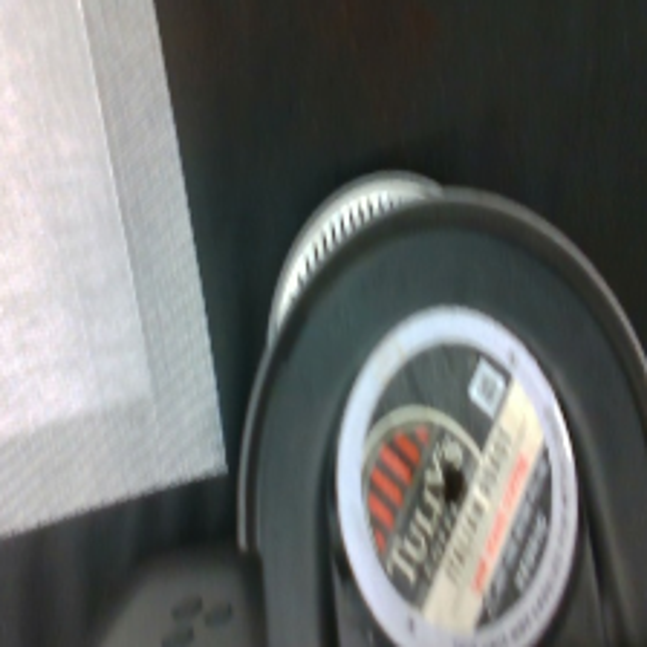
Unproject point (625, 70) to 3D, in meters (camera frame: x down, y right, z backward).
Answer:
(-0.100, 0.172, -0.423)

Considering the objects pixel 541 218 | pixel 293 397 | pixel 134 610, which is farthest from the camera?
pixel 541 218

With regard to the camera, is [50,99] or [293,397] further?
[50,99]

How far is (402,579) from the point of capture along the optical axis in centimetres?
15.5

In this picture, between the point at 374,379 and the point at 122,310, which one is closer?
the point at 374,379

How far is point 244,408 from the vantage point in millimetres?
450

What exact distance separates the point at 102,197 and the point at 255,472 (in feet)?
0.951

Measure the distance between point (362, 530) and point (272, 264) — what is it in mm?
290

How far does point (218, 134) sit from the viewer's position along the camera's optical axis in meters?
0.429

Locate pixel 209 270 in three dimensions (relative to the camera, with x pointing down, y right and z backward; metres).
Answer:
(-0.022, -0.077, -0.440)

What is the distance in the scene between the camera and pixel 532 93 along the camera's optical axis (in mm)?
426

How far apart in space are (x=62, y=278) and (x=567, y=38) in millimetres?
321

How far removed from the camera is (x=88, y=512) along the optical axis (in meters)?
0.461

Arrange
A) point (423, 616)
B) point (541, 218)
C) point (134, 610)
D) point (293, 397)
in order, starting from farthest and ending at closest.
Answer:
point (541, 218), point (134, 610), point (293, 397), point (423, 616)

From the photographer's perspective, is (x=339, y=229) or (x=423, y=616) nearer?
(x=423, y=616)

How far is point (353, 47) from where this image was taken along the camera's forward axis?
0.423m

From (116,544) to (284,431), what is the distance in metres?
0.316

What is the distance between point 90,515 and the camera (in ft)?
1.514

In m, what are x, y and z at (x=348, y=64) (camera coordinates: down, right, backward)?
(-0.103, 0.008, -0.424)

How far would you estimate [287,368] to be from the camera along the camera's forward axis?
0.186 m

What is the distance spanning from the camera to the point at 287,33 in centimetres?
42.2

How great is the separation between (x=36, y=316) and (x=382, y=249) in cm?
32.3

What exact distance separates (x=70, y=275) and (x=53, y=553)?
4.83 inches
